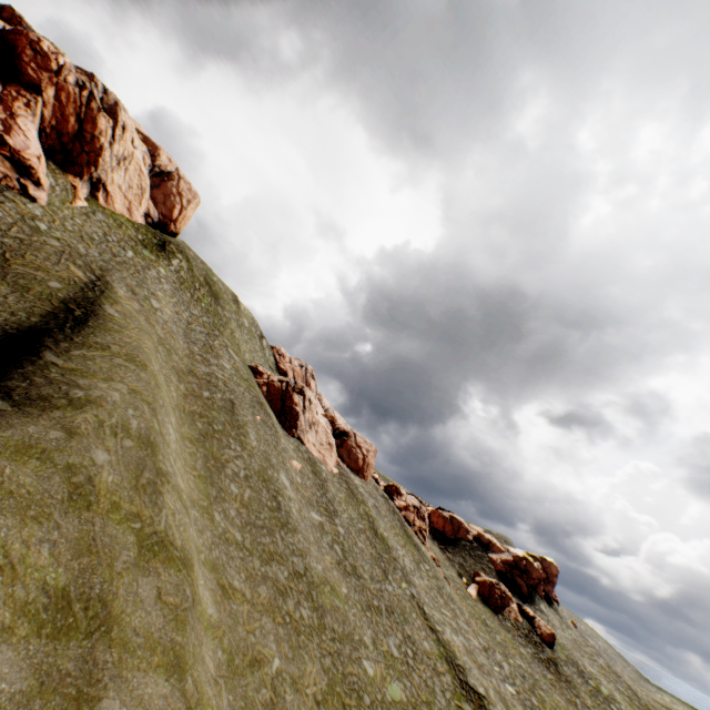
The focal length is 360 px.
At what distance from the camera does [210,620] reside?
1557 cm

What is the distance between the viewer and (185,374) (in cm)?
3250

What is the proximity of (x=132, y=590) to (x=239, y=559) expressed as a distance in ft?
34.1

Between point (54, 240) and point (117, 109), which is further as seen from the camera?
point (117, 109)

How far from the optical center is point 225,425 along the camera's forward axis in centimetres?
3108

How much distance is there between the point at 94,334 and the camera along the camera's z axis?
69.2 ft

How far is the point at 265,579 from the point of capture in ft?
72.0

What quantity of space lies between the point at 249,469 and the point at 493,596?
48575mm

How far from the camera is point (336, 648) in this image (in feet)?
74.0

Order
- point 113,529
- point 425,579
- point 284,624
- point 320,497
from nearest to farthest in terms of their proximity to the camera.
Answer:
point 113,529 < point 284,624 < point 320,497 < point 425,579

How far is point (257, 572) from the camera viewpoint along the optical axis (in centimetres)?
2181

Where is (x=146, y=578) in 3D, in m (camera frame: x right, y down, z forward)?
(-7.43, 7.98, 12.68)

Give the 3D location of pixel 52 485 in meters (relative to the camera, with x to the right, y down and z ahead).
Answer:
(-9.65, 4.16, 11.33)

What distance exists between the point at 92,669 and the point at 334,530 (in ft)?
89.9

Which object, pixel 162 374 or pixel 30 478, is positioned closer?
pixel 30 478

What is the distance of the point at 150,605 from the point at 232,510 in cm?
1191

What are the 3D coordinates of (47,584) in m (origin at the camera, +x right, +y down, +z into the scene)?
(-8.55, 6.36, 9.86)

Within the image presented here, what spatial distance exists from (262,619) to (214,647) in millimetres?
5044

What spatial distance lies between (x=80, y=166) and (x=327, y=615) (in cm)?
4866

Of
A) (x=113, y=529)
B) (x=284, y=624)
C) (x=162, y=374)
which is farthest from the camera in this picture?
(x=162, y=374)

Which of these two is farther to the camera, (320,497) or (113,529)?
(320,497)

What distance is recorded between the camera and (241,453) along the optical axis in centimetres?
2977

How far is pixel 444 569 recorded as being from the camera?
5350 cm
